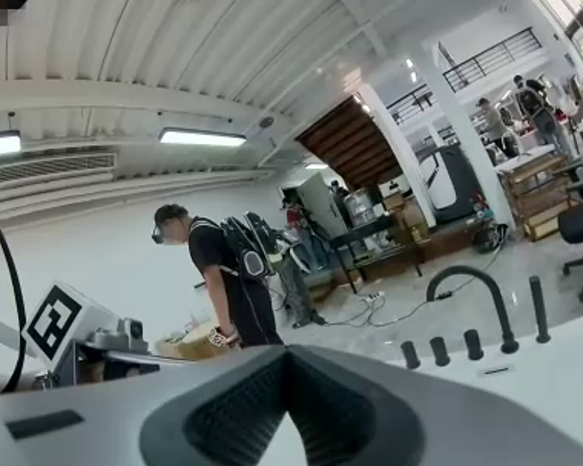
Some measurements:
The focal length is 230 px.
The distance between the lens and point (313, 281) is 360 cm.
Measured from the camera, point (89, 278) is 214 cm away.
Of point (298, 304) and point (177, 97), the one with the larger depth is point (298, 304).
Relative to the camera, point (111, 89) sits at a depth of 136 cm.
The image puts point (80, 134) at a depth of 159 cm.
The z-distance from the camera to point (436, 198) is 294 cm.
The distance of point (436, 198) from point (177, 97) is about 337 cm.
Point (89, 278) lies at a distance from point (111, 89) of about 205 cm.
